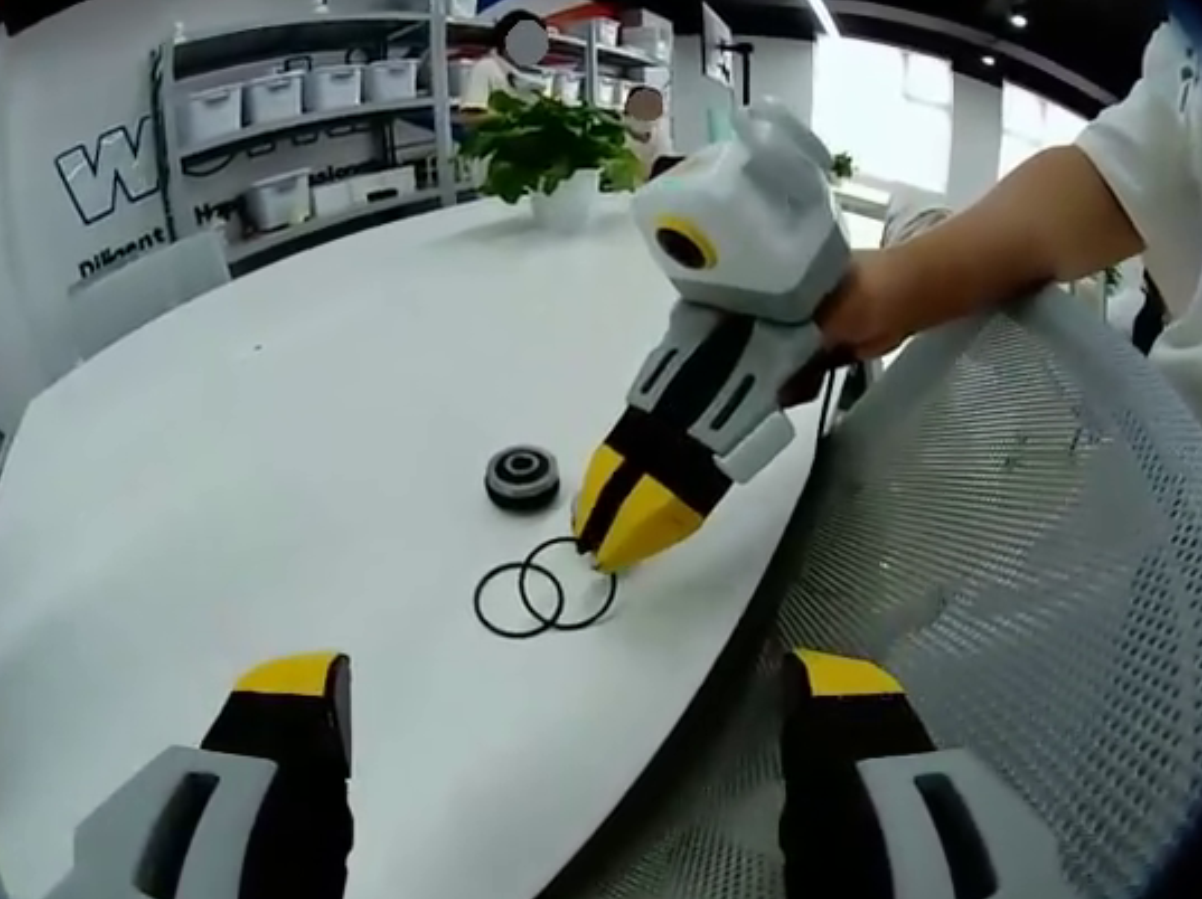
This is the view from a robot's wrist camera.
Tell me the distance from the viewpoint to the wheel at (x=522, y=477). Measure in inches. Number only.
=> 10.4
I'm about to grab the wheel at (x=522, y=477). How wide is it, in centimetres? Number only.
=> 4.3
